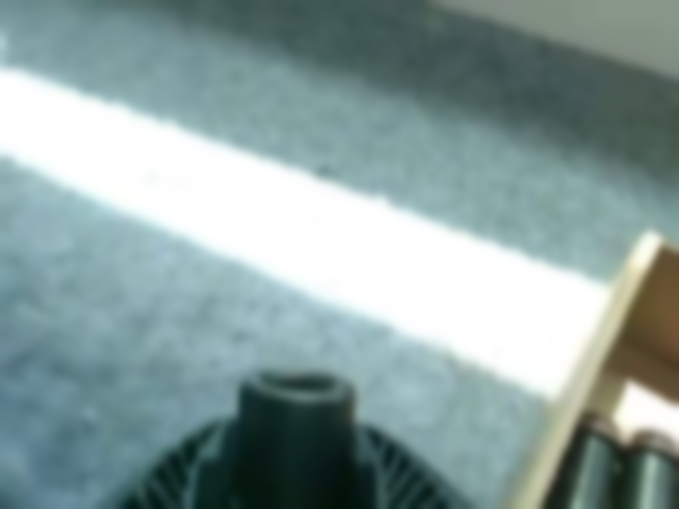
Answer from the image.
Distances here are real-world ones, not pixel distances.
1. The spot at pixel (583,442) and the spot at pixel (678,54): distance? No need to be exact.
approx. 28 centimetres
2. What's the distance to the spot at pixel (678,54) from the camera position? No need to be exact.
approx. 42 centimetres
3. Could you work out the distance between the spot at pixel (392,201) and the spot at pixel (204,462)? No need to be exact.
approx. 22 centimetres
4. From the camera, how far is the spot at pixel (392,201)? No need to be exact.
approx. 32 centimetres
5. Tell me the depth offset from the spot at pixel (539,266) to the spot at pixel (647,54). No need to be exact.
approx. 12 centimetres
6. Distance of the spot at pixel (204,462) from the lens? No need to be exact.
approx. 11 centimetres
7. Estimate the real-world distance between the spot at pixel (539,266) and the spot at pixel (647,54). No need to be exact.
approx. 19 centimetres
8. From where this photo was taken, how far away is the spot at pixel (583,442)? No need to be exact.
approx. 23 centimetres
